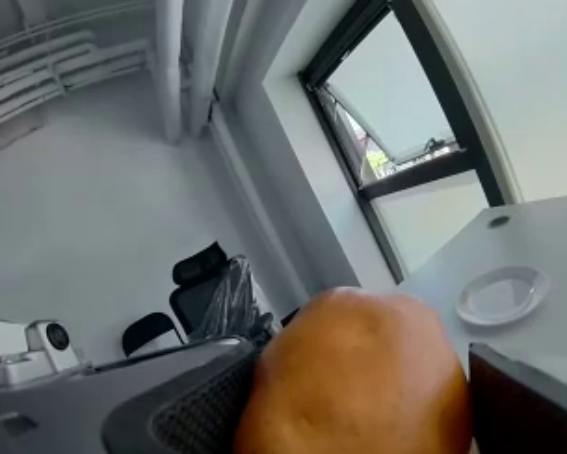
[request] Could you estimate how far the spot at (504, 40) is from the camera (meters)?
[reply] about 0.652 m
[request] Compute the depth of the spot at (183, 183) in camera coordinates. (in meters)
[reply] about 2.483 m
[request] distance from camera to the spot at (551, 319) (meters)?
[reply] about 0.255 m
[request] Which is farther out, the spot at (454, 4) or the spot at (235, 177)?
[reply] the spot at (235, 177)
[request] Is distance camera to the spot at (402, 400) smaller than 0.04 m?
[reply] no
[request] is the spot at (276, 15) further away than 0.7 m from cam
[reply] yes
